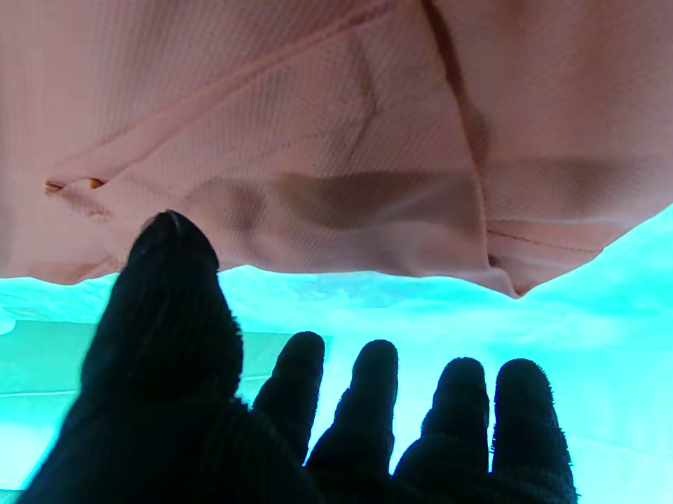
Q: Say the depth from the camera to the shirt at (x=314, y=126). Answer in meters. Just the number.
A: 0.107
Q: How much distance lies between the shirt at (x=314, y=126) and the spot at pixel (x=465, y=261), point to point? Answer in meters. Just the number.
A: 0.081
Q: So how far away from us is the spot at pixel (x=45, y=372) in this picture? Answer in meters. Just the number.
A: 0.368
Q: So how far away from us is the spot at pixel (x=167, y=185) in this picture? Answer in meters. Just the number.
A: 0.136
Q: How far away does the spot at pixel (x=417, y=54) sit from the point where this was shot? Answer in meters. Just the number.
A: 0.089
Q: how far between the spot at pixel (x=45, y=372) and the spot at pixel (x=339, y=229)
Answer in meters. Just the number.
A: 0.394
